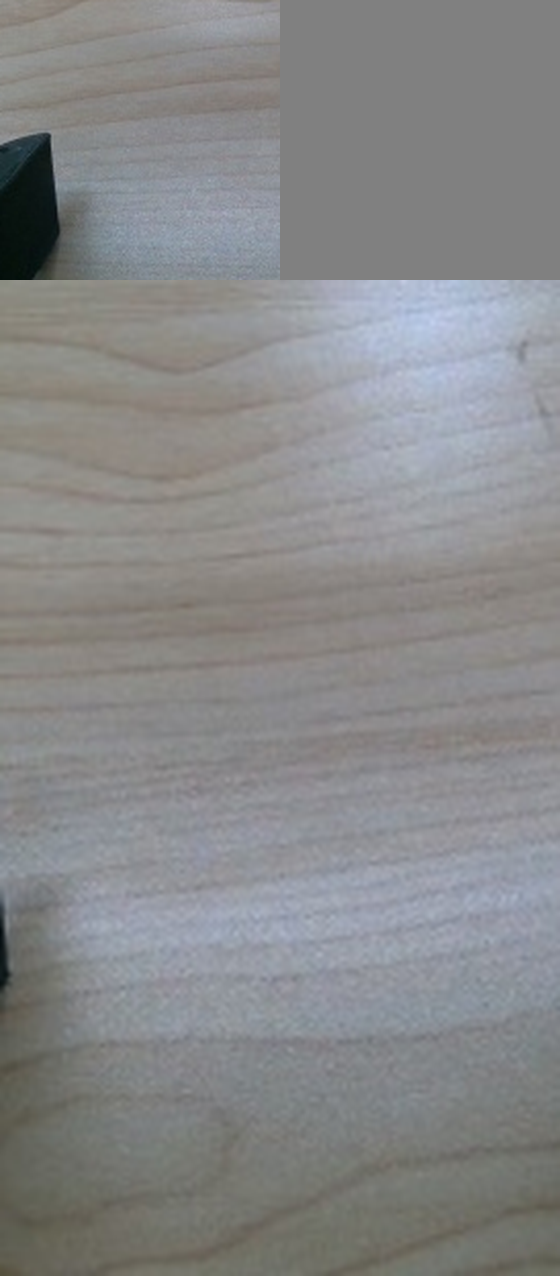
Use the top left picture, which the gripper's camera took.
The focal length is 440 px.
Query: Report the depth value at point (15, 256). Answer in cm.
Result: Roughly 7.6cm.
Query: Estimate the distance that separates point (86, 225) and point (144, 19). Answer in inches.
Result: approx 2.5in
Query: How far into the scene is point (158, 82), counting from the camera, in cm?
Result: I'd estimate 12.2cm.
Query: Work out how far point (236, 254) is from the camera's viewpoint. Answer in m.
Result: Estimated at 0.099m.
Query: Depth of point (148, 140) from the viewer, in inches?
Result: 4.5in from the camera.
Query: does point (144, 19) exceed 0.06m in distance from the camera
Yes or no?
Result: Yes
